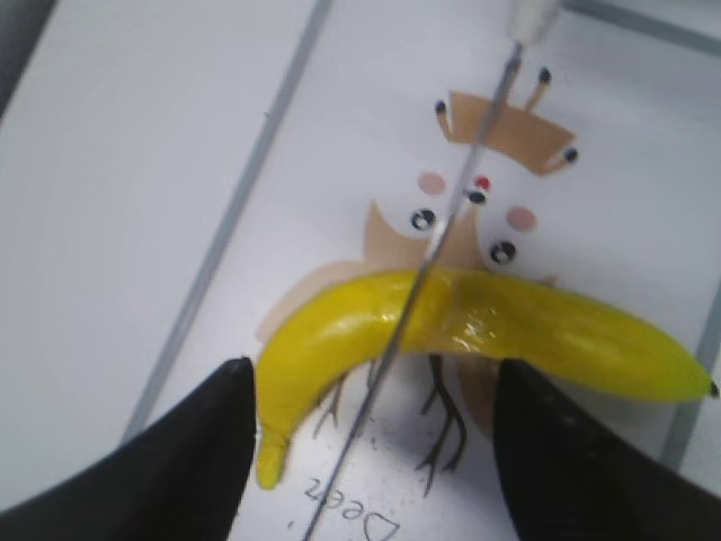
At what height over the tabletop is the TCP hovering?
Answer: I'd estimate 0.130 meters.
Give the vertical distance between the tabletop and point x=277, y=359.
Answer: It's 0.028 meters up.
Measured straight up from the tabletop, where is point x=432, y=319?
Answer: Its height is 0.024 meters.
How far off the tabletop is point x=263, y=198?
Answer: Its height is 0.000 meters.
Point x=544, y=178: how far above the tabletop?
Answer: It's 0.000 meters up.
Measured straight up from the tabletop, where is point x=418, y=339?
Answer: It's 0.027 meters up.
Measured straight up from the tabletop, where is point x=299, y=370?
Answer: It's 0.031 meters up.
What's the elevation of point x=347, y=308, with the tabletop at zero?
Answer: It's 0.023 meters up.
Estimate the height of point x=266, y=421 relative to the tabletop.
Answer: Its height is 0.028 meters.
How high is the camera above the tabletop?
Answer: The camera is at 0.252 meters.
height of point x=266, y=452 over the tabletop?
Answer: It's 0.026 meters up.
